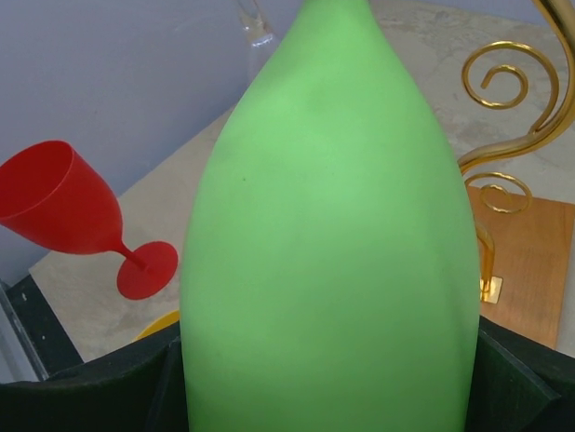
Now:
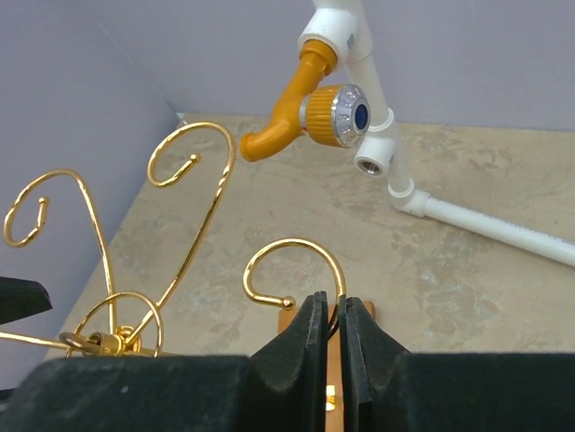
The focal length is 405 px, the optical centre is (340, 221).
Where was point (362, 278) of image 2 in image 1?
[560, 185]
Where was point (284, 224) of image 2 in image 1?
[469, 110]
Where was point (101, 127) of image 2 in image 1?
out of view
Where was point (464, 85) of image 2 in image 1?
out of view
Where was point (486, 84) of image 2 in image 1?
out of view
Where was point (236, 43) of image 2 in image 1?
out of view
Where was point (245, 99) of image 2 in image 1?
out of view
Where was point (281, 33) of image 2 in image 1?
out of view
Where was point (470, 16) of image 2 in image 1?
out of view
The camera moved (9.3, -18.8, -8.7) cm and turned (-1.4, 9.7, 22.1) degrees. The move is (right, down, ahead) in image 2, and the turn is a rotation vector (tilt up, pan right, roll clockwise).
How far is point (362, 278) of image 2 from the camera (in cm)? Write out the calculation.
In image 1: (560, 185)
Lens distortion: small
Without the rotation = (560, 185) rotated by (1.4, -9.7, -22.1) degrees = (451, 115)
Shift in y = 115 - 278 = -163 px
Pixels from centre = 115 - 221 = -106 px
Depth = (focal length · move down - pixels from centre · move ahead) / shift = (405 · (-18.8) - (-106) · (-8.7)) / (-163) = (-7614 - 922.2) / (-163) = -8536.2 / (-163) = 52.4 cm
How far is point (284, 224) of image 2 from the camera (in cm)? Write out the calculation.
In image 1: (469, 110)
Lens distortion: small
Without the rotation = (469, 110) rotated by (1.4, -9.7, -22.1) degrees = (348, 76)
Shift in y = 76 - 224 = -148 px
Pixels from centre = 76 - 221 = -145 px
Depth = (focal length · move down - pixels from centre · move ahead) / shift = (405 · (-18.8) - (-145) · (-8.7)) / (-148) = (-7614 - 1261.5) / (-148) = -8875.5 / (-148) = 60.0 cm
